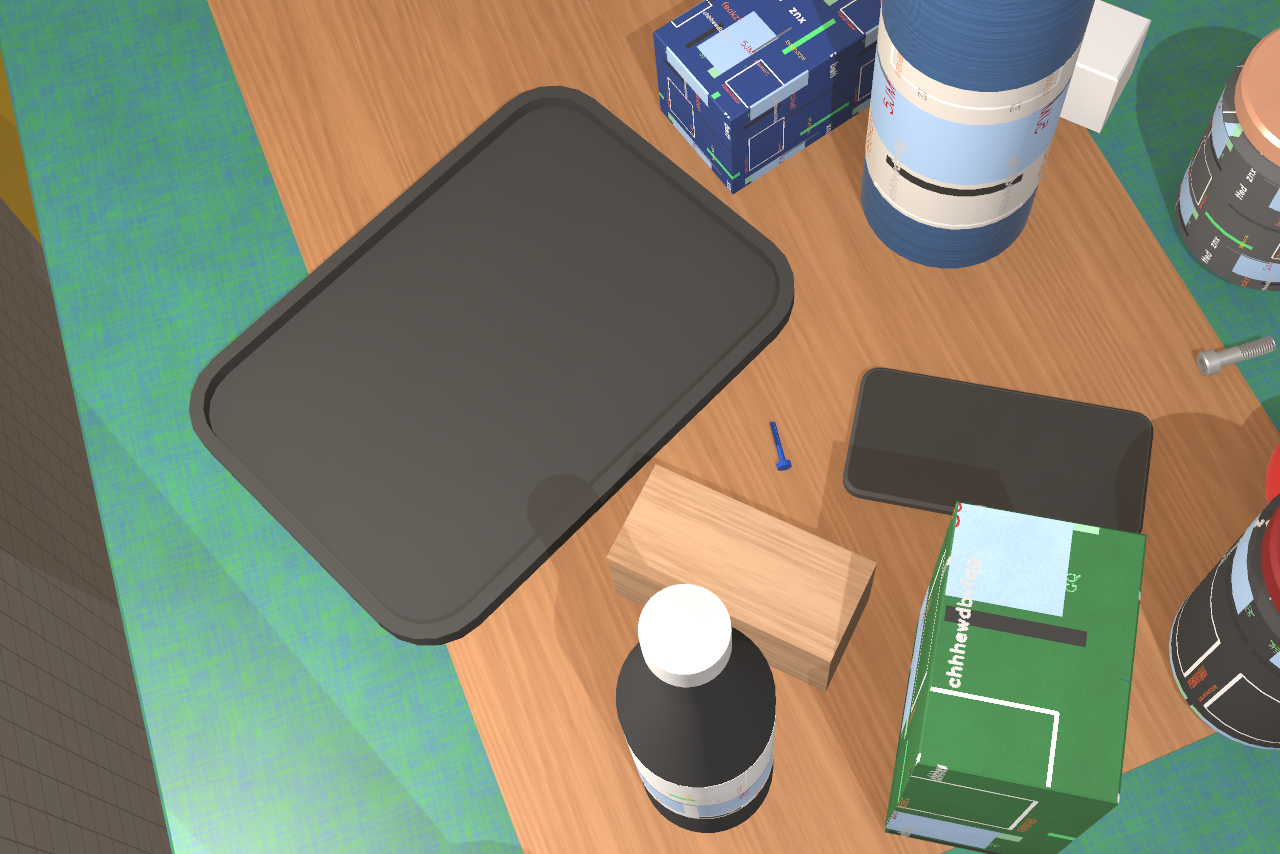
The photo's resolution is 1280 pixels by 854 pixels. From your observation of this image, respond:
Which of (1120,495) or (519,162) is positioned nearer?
(1120,495)

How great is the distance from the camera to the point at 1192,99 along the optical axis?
840 millimetres

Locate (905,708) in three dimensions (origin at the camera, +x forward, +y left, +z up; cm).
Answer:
(70.4, -11.8, -12.5)

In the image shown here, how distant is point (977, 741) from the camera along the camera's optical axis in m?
0.555

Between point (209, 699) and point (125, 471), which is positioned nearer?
point (209, 699)

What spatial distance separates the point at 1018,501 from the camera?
0.748m

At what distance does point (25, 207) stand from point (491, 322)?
3.393ft

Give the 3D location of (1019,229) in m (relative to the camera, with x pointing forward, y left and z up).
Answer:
(0.803, -0.193, 0.100)

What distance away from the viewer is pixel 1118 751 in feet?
1.805

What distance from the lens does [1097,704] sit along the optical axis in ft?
1.827

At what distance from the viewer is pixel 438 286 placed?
82.1 cm

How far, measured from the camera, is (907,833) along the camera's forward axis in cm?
69.1

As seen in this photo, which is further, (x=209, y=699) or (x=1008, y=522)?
(x=209, y=699)

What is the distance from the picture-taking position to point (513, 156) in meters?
0.849

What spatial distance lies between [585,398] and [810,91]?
7.52 inches

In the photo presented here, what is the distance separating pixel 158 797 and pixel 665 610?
70.6 cm

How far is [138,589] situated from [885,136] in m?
0.421
